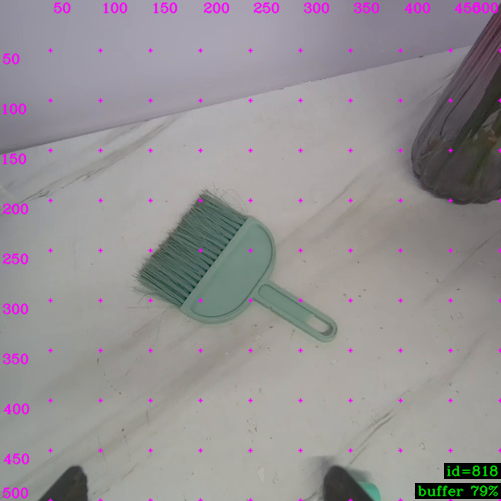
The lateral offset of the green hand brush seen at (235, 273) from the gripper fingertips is three centimetres right.
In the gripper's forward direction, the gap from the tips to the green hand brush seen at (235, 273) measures twenty-five centimetres.
